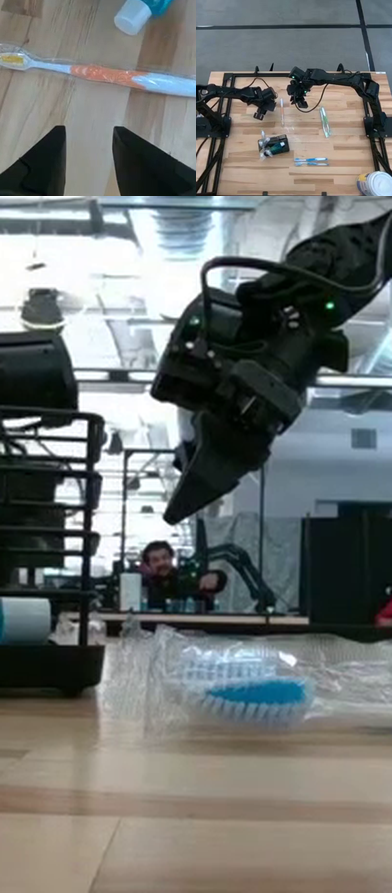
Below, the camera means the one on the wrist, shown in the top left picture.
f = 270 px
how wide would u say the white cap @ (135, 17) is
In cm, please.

2.3 centimeters

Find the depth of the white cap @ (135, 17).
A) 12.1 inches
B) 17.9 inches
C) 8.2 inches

C

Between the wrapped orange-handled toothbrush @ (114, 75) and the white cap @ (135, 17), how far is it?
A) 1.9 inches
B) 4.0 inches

A

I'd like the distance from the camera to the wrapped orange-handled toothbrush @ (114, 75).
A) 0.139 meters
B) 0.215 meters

B

